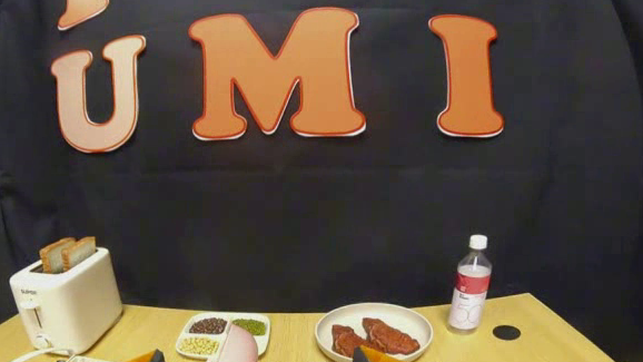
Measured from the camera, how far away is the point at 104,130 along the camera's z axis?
707 millimetres

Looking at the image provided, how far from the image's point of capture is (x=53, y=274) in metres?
0.428

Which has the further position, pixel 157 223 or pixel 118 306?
pixel 157 223

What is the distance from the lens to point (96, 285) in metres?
0.505

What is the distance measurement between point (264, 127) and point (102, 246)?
50.2cm

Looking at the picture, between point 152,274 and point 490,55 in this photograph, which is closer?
point 490,55

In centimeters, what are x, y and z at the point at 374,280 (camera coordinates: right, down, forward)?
(11.6, 23.4, 73.4)

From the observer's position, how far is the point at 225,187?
719 mm

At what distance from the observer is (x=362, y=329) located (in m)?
0.576

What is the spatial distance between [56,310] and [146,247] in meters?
0.343

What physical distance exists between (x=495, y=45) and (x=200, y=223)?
2.553 feet

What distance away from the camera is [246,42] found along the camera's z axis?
684 mm

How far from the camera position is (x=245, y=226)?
727mm

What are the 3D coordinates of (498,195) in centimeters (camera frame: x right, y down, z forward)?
(38.2, 2.8, 71.5)

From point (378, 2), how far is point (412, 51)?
0.138 metres

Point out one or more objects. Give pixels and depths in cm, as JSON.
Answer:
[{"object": "table", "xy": [535, 359], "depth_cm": 43.4}]

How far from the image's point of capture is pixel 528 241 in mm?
724

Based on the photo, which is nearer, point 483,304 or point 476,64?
point 483,304
